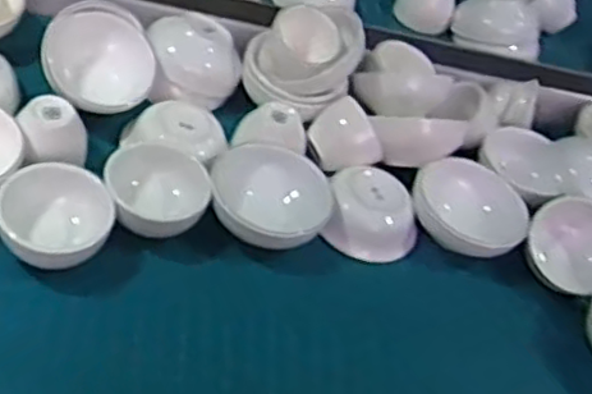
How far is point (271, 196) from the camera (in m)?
0.768
